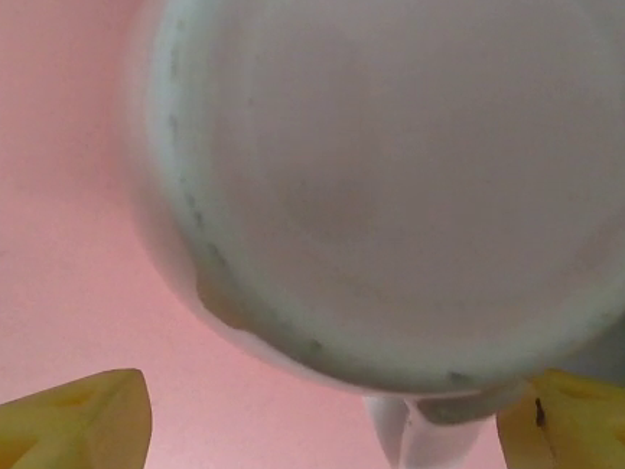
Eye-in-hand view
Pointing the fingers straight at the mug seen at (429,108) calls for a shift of 9 mm right and 55 mm up.
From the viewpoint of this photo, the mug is 54 mm away.
